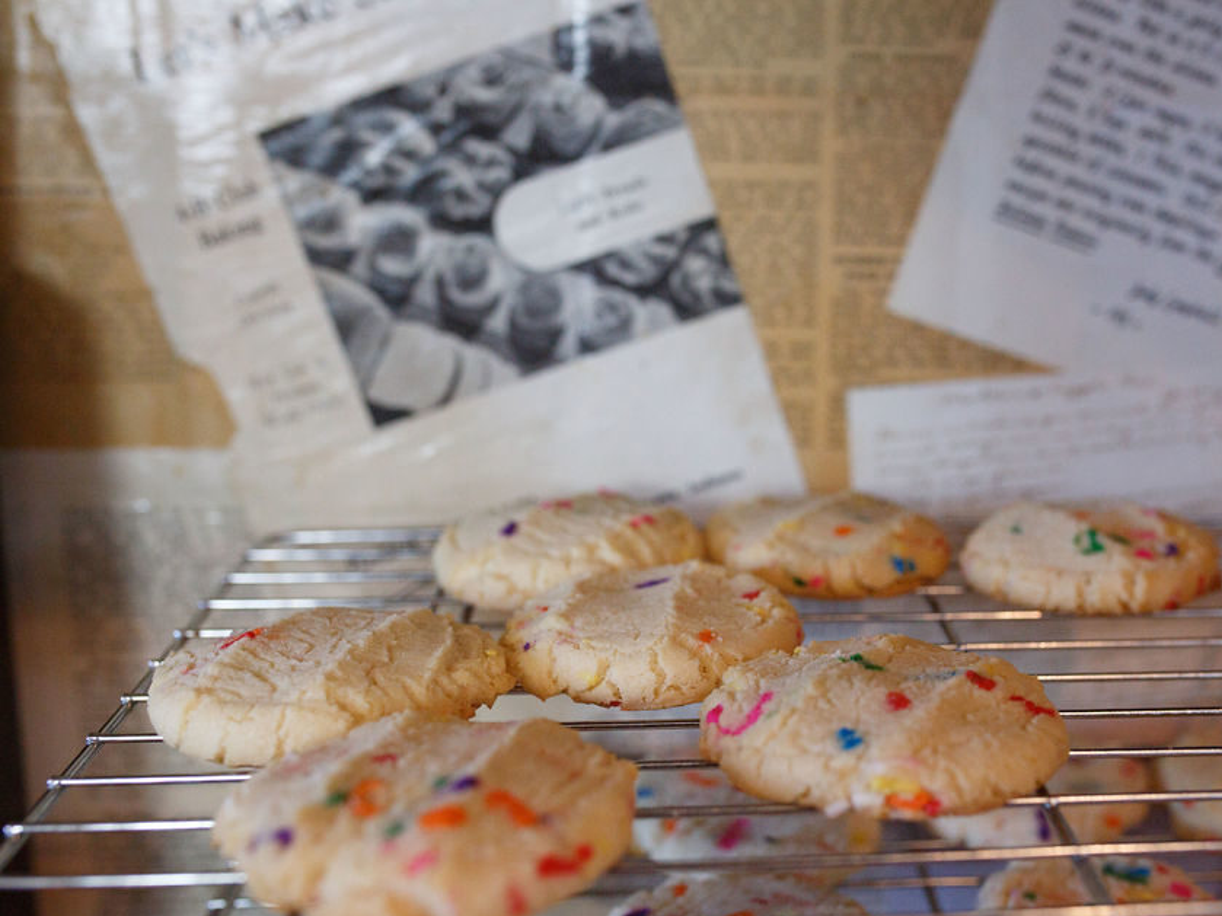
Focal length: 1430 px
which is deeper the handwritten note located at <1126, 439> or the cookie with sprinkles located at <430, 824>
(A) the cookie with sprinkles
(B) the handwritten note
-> B
